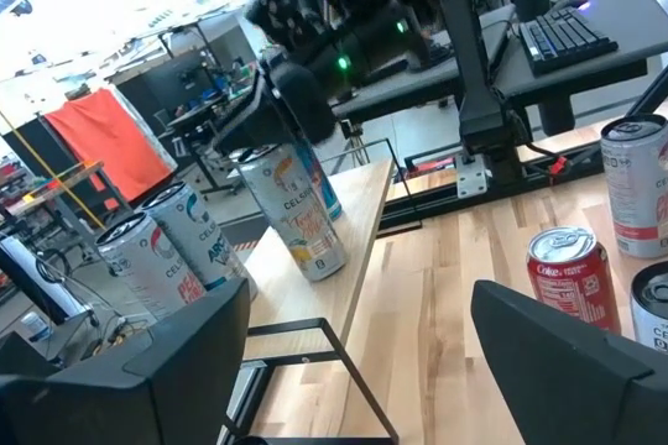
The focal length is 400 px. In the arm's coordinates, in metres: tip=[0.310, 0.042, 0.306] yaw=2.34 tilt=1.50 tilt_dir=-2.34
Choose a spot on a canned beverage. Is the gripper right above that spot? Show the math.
Canned beverage: pixel (636, 136)
Where the gripper would land: below the image
Gap right in the image ≈ 0.262 m
Gap up in the image ≈ 0.306 m
Image right, in the arm's axes = (cos(yaw), sin(yaw)) = (cos(2.34), sin(2.34)) = (-0.696, 0.718)
Image up, in the arm's axes = (-sin(yaw), cos(yaw)) = (-0.718, -0.696)
Move = gap right * image right + gap up * image up = 0.262 * (-0.696, 0.718) + 0.306 * (-0.718, -0.696) = (-0.402, -0.025) m
New position = tip + move = (0.310, 0.042) + (-0.402, -0.025) = (-0.092, 0.017) m
Length of the move = sqrt((-0.402)^2 + (-0.025)^2) = 0.403 m
Lined up (within 0.02 m)? 0.403 >= 0.02, so no
